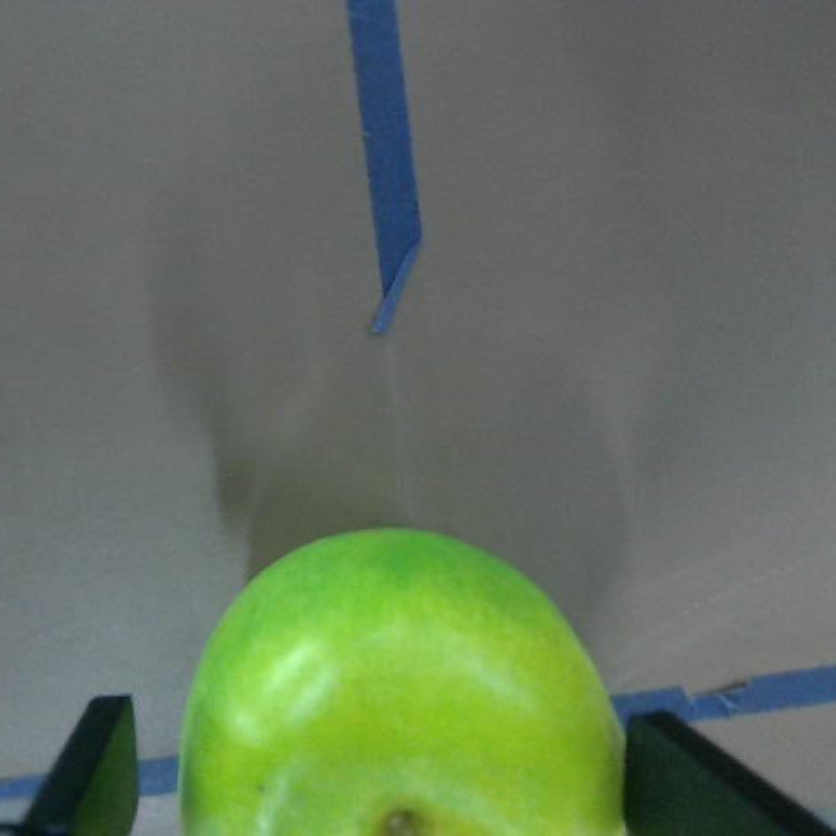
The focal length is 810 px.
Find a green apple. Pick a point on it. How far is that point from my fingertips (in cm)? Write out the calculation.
Where the fingertips would meet: pixel (374, 709), depth ≈ 16.0 cm
Green apple: pixel (391, 687), depth ≈ 14.1 cm
Forward = object depth - fingertip depth = 14.1 - 16.0 = -1.9 cm
Right of the fingertips ≈ 0.1 cm
Down from the fingertips ≈ -1.1 cm
Distance = √(forward² + right² + down²) = √((-1.9)² + 0.1² + (-1.1)²) = 2.2 cm
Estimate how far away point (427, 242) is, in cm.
17.3
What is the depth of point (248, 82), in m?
0.168
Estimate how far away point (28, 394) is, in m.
0.180
